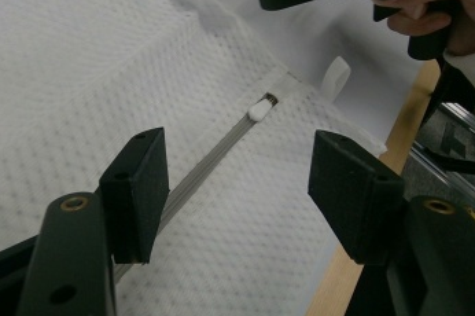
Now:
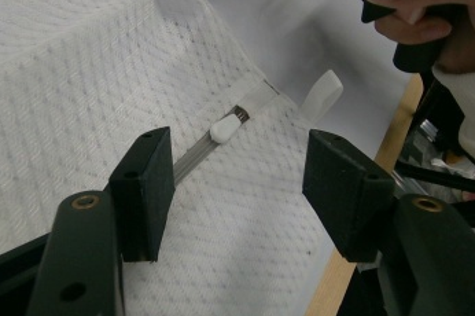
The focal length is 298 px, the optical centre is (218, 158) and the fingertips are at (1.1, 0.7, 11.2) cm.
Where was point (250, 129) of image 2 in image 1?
[279, 109]
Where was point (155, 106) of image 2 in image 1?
[207, 96]
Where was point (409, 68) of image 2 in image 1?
[422, 55]
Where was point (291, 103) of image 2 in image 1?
[312, 88]
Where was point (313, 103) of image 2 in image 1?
[329, 85]
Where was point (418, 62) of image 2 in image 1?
[428, 50]
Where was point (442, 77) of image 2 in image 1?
[451, 60]
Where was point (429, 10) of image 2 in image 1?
[429, 6]
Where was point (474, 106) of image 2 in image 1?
out of view
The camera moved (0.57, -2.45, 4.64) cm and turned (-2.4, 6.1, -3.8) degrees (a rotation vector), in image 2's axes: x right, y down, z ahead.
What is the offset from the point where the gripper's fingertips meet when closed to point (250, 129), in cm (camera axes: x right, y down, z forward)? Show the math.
Same point in image 1: (279, 109)
Lens distortion: small
Corrected for the turn = (279, 109) rotated by (2.4, -6.1, 3.8) degrees = (250, 100)
Shift in y = 100 - 129 = -29 px
Pixels from centre = 100 - 158 = -58 px
Depth = (focal length * move down - pixels from centre * move ahead) / shift = (298 * (-2.45) - (-58) * 4.64) / (-29) = (-730.1 - (-269.12)) / (-29) = -460.98 / (-29) = 15.9 cm
Right of the camera = (x - centre x) * depth / focal length = (250 - 218) * 15.9 / 298 = 1.7 cm
Down from the camera = (y - centre y) * depth / focal length = (129 - 158) * 15.9 / 298 = -1.5 cm
Offset = (right, down, depth) - fingertips = (1.7, -1.5, 15.9) - (1.1, 0.7, 11.2) = (0.6, -2.2, 4.7) cm
Between the fingers? no
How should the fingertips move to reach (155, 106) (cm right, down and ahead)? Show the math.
Same point in image 1: (207, 96)
Lens distortion: small
Corrected for the turn = (207, 96) rotated by (2.4, -6.1, 3.8) degrees = (179, 81)
Shift in y = 81 - 106 = -25 px
Pixels from centre = 81 - 158 = -77 px
Depth = (focal length * move down - pixels from centre * move ahead) / shift = (298 * (-2.45) - (-77) * 4.64) / (-25) = (-730.1 - (-357.28)) / (-25) = -372.82 / (-25) = 14.9 cm
Right of the camera = (x - centre x) * depth / focal length = (155 - 218) * 14.9 / 298 = -3.2 cm
Down from the camera = (y - centre y) * depth / focal length = (106 - 158) * 14.9 / 298 = -2.6 cm
Offset = (right, down, depth) - fingertips = (-3.2, -2.6, 14.9) - (1.1, 0.7, 11.2) = (-4.3, -3.3, 3.7) cm
Between the fingers? no
